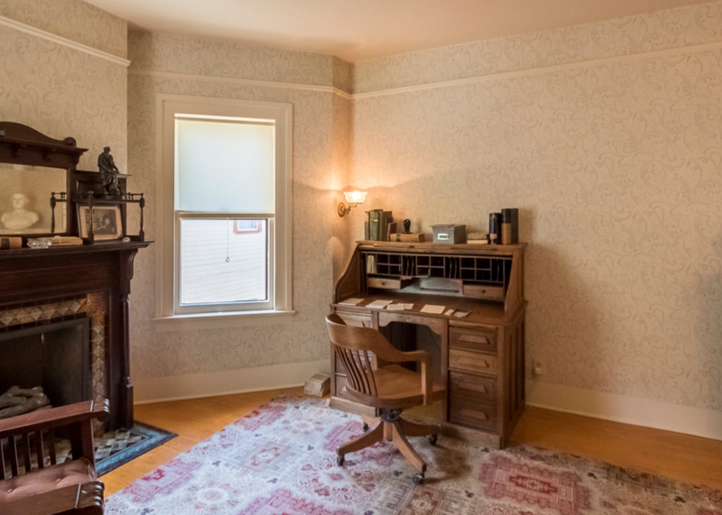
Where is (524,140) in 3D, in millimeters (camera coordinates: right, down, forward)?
(1177, -854, 3336)

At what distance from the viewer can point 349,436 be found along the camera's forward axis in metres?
2.83

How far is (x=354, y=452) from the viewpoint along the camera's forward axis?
2642mm

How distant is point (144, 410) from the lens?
3.13m

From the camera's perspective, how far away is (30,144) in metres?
2.29

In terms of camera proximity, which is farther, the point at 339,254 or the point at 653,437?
the point at 339,254

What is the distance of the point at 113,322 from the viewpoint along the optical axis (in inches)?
109

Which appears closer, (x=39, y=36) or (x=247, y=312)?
(x=39, y=36)

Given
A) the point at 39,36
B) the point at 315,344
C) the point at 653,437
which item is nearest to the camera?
the point at 39,36

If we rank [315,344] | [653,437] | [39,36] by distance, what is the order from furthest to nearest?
1. [315,344]
2. [653,437]
3. [39,36]

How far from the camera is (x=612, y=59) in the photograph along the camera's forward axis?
121 inches

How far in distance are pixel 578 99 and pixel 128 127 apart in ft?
10.4

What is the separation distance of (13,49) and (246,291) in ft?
6.95

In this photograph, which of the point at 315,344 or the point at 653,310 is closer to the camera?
the point at 653,310

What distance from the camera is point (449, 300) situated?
330 centimetres

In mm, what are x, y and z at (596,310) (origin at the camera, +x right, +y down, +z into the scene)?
(1618, 365, 3245)

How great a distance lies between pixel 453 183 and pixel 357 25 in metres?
1.36

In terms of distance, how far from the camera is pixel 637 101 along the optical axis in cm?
304

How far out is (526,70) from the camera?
329cm

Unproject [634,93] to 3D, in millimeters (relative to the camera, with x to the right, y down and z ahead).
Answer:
(1778, -1076, 3046)

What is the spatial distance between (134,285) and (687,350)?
12.2 ft

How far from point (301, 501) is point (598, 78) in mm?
3187

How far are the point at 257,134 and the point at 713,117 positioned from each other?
3028 millimetres
